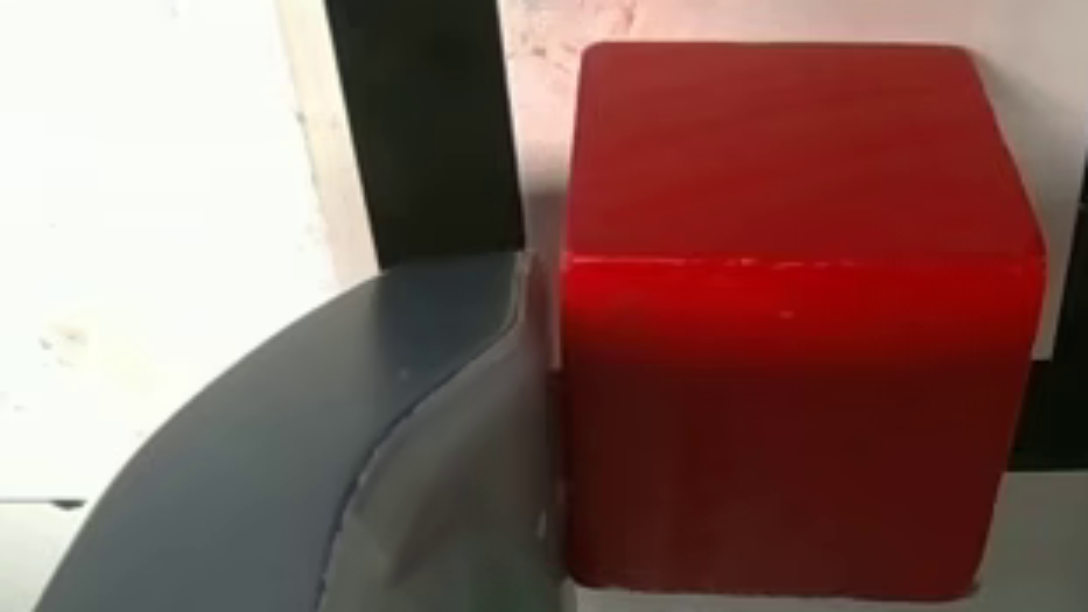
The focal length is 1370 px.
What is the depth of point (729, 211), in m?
0.111
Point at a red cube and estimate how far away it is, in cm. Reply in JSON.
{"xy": [806, 243], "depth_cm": 10.7}
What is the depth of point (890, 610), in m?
0.193
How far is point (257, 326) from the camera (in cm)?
17.1
